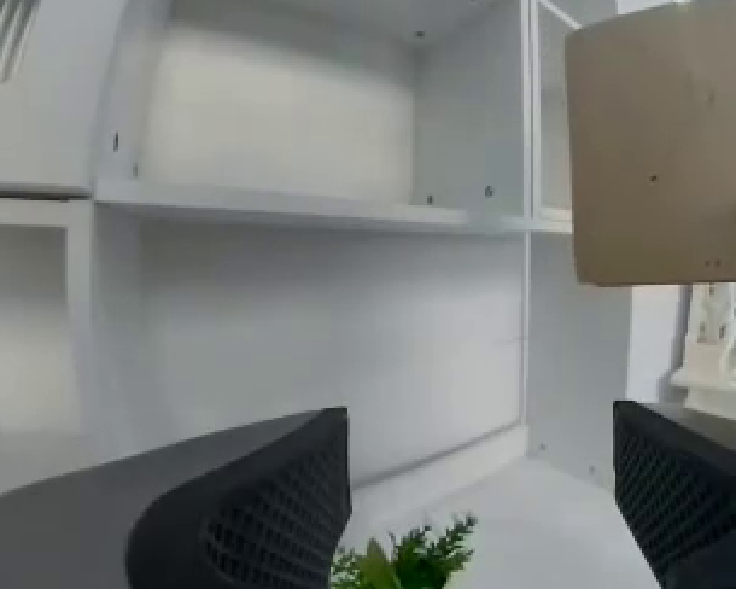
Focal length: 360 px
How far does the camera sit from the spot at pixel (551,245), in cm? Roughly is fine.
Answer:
Somewhere near 68 cm.
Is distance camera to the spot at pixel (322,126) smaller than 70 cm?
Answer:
Yes.
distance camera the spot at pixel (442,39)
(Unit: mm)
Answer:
Its depth is about 485 mm.
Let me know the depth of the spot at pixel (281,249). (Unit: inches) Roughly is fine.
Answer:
Looks like 21 in.
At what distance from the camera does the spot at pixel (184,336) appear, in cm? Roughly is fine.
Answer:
Roughly 51 cm.
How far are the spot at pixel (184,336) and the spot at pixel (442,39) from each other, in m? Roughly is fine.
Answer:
Close to 0.58 m.
